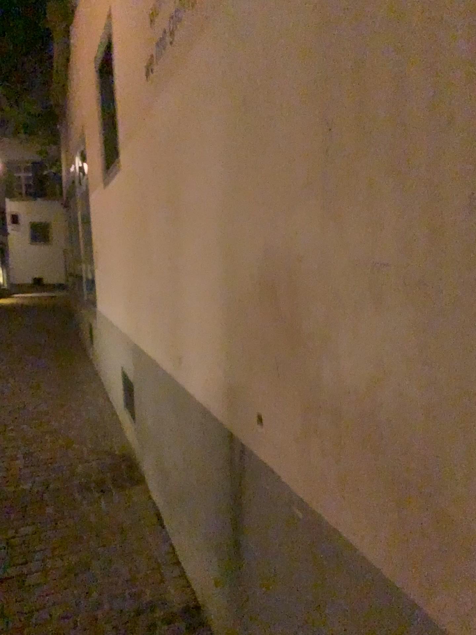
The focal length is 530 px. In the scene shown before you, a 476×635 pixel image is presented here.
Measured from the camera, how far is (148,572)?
8.19 feet

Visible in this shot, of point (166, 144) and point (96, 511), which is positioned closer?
point (166, 144)

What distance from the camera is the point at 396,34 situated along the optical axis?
81cm

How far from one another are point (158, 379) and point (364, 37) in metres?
2.20

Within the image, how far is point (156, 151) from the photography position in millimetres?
2615

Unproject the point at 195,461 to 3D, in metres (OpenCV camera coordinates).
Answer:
(-0.17, 0.63, 2.24)

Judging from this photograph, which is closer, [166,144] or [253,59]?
[253,59]

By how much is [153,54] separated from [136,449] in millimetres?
2711

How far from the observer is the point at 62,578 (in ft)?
8.18

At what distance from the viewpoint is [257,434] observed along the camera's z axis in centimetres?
151

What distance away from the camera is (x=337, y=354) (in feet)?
3.42

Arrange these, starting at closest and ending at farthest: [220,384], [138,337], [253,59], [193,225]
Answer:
[253,59]
[220,384]
[193,225]
[138,337]

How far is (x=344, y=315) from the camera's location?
1.01m

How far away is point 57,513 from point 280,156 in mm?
2700

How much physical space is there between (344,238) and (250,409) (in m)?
0.73

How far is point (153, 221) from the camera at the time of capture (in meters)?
2.77

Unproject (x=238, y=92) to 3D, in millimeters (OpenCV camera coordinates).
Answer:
(3, -618, 1501)

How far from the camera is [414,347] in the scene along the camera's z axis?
2.66 ft

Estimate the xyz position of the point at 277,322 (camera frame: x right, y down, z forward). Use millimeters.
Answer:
(101, 30, 1317)

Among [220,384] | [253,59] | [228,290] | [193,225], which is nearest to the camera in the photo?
[253,59]

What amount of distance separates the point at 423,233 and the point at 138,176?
2.62m

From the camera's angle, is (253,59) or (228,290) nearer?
(253,59)

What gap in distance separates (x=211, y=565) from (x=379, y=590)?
51.7 inches
